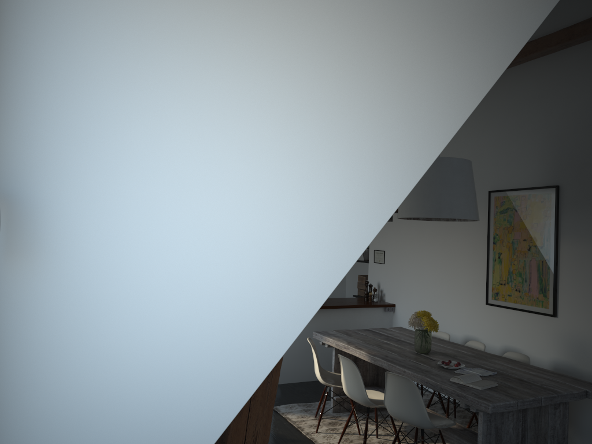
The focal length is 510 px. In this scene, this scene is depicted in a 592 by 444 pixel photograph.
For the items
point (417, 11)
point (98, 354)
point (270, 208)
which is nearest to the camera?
point (98, 354)

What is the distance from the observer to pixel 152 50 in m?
1.07

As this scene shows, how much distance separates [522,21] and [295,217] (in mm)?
959

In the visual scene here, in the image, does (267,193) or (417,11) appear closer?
(267,193)

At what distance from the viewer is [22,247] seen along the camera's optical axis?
3.17 ft

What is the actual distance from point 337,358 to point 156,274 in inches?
170

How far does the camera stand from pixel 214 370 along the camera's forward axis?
1.12m

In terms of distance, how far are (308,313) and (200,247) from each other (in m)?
0.31

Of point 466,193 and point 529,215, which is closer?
point 466,193

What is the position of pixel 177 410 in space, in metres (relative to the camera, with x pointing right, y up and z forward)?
(-0.25, -0.40, 1.09)

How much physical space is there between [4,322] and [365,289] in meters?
6.80

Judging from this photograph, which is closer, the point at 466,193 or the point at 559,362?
the point at 466,193

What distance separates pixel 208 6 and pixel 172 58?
0.48 ft

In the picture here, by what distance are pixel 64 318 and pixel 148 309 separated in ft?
0.52

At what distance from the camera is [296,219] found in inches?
47.7

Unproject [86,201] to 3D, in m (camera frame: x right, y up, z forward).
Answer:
(-0.42, 0.04, 1.02)

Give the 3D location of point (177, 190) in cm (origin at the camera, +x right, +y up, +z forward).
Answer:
(-25, 7, 109)

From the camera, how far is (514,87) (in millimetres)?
5132

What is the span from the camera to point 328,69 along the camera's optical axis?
4.11 ft

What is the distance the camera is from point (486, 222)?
5.38 m

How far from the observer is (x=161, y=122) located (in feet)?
3.54

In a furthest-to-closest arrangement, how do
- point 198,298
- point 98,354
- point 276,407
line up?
point 276,407, point 198,298, point 98,354

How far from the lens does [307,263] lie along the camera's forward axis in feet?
4.01
